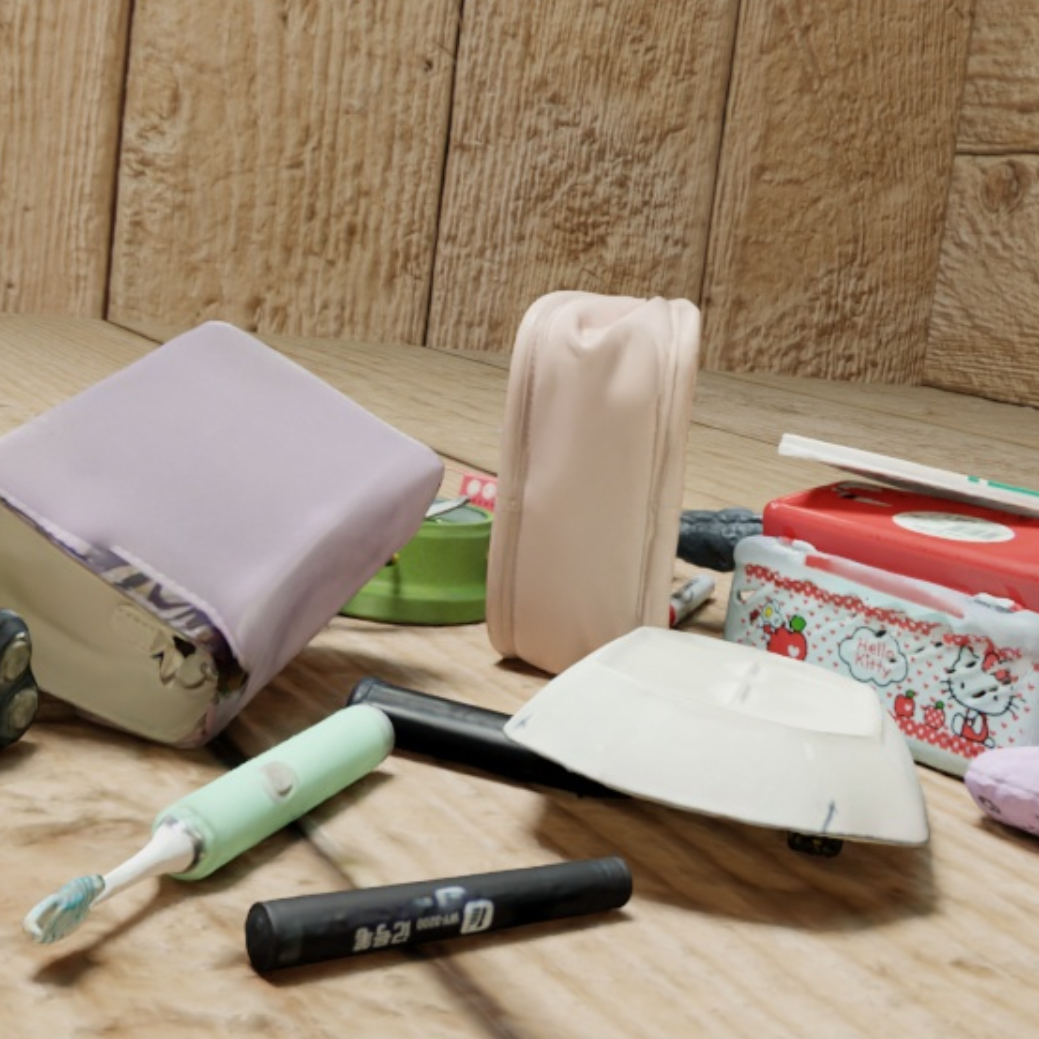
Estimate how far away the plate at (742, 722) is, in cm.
70.0
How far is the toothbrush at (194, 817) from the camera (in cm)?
57.5
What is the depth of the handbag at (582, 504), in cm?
92.9
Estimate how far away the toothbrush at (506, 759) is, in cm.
68.1
